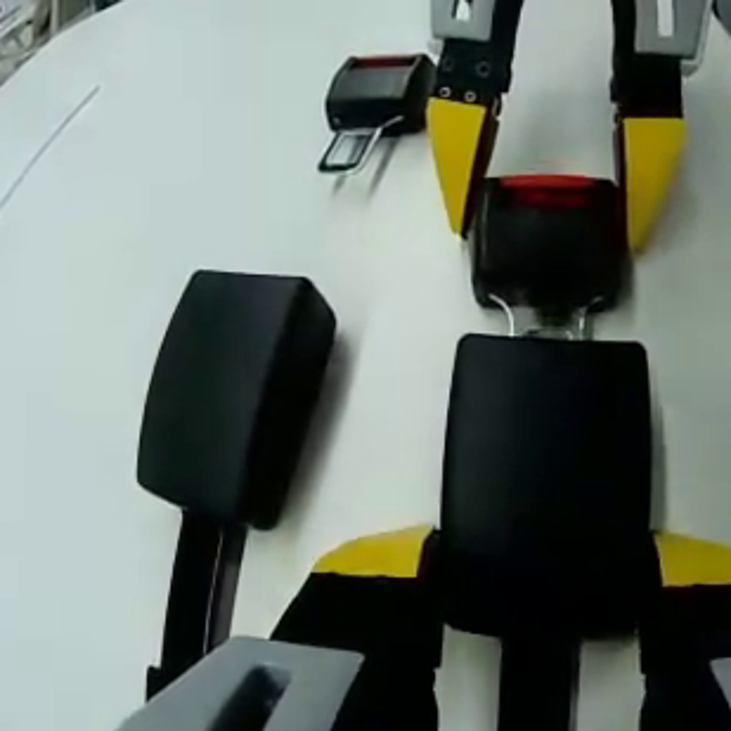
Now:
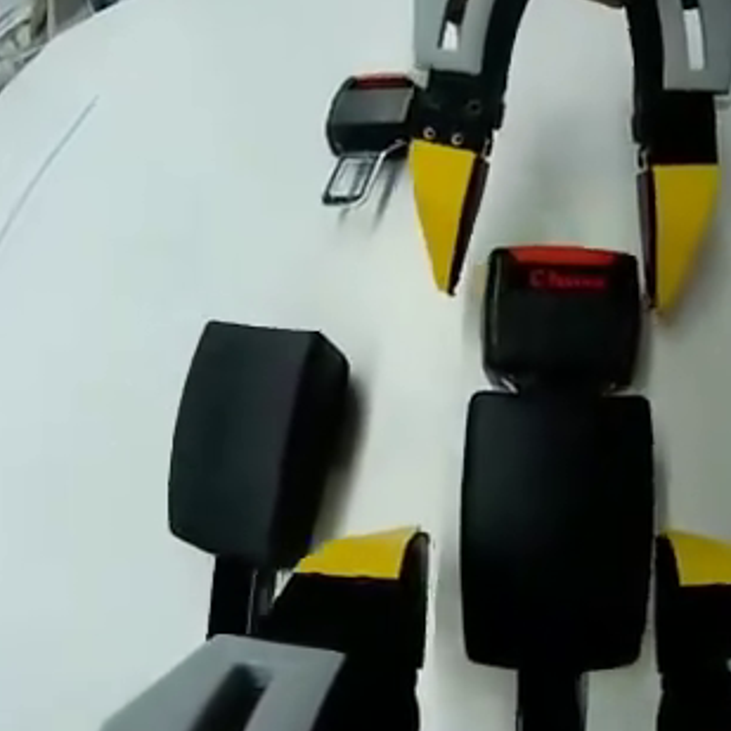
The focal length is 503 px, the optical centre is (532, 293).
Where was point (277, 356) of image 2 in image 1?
[262, 301]
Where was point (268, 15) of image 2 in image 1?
[271, 9]
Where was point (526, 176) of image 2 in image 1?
[521, 142]
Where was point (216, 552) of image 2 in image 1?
[183, 505]
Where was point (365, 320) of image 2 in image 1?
[358, 279]
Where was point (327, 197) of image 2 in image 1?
[323, 165]
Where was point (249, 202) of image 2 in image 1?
[244, 173]
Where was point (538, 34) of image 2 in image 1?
[535, 29]
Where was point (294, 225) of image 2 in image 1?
[288, 196]
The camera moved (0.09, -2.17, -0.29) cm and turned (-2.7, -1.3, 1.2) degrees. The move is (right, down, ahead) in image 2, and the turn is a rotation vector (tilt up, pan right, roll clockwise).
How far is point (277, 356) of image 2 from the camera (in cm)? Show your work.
In image 1: (262, 301)
Lens distortion: too large to triangulate
Depth ≈ 14.1 cm
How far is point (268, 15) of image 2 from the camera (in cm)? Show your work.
In image 1: (271, 9)
Lens distortion: too large to triangulate
Depth ≈ 35.9 cm
